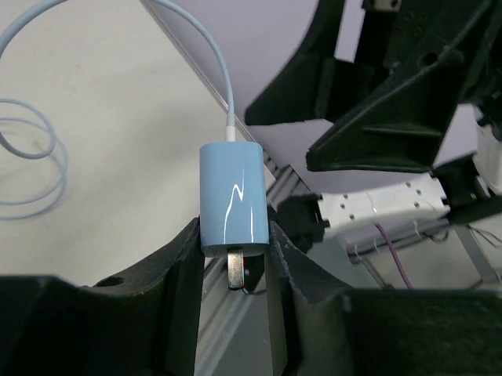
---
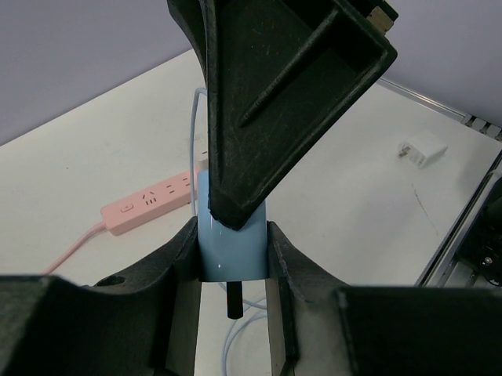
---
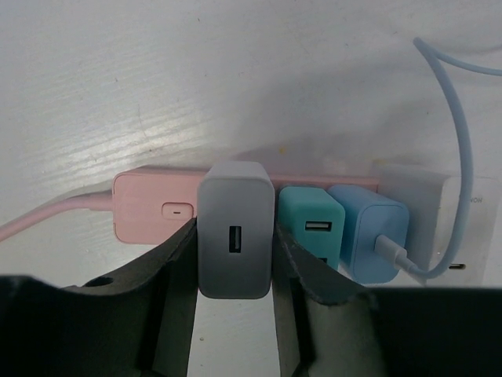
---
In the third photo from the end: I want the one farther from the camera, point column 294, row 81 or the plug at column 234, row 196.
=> point column 294, row 81
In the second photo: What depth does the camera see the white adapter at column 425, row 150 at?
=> 20.9 in
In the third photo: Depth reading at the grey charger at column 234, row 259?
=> 5.1 in
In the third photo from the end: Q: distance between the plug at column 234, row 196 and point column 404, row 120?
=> 4.7 in
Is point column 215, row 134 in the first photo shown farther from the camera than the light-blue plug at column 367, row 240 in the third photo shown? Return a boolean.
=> true
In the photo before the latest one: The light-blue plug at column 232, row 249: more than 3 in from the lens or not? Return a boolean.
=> true
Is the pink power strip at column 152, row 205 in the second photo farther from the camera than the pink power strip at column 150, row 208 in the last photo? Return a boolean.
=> true
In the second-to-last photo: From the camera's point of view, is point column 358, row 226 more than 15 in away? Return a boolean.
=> true
